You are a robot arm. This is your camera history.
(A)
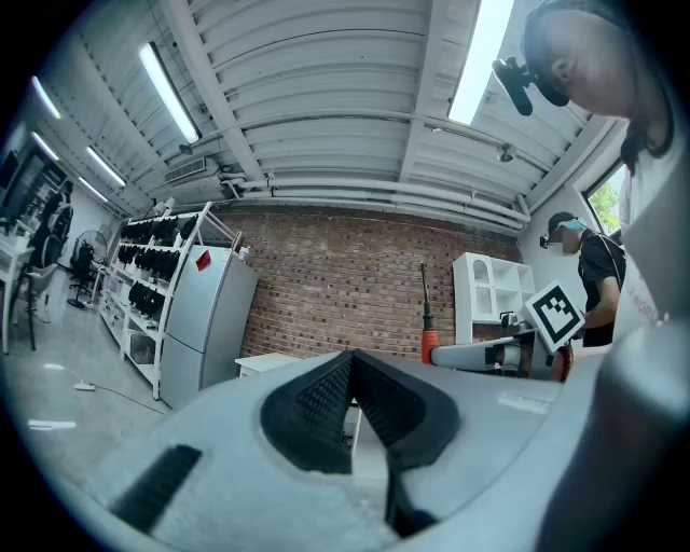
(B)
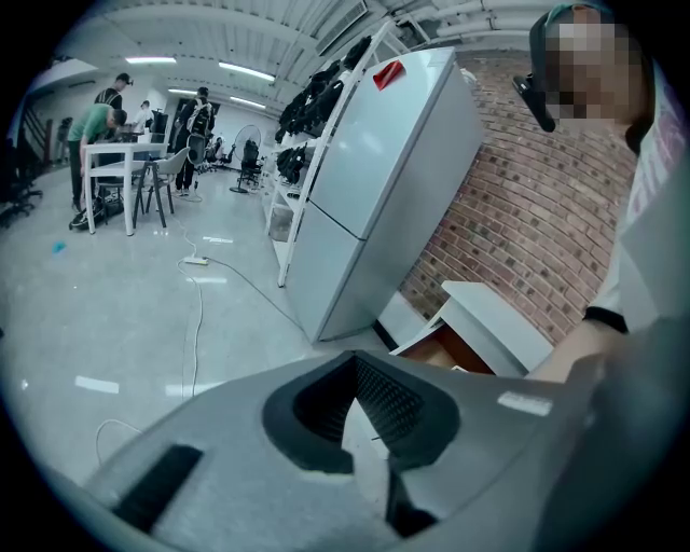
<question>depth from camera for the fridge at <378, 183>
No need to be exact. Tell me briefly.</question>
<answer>Around 0.5 m.</answer>
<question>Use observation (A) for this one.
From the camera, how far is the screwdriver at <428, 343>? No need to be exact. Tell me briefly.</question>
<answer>Somewhere near 0.2 m.</answer>
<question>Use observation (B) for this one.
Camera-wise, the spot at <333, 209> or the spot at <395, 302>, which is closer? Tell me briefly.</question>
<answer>Closer: the spot at <333, 209></answer>
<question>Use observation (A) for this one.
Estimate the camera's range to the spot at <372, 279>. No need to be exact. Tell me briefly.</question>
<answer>Estimated at 1.7 m.</answer>
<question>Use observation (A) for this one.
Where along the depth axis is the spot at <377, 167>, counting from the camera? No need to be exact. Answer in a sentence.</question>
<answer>It's roughly 1.8 m from the lens.</answer>
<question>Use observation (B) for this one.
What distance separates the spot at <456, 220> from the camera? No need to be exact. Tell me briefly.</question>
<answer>Roughly 0.8 m.</answer>
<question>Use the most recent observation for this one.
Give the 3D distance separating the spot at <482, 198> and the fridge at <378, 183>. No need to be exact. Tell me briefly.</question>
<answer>Estimated: 0.7 m.</answer>
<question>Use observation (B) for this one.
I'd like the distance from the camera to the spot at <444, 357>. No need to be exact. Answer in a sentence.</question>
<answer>Its depth is about 0.5 m.</answer>
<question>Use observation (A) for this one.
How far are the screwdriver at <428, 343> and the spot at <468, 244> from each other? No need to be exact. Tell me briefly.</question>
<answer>~2.1 m</answer>
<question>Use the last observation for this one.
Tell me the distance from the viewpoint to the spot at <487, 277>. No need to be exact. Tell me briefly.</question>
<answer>Approximately 0.7 m.</answer>
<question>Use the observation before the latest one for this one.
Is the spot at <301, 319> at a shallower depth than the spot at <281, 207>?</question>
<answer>Yes</answer>
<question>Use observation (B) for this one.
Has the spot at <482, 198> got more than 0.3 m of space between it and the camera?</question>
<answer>Yes</answer>
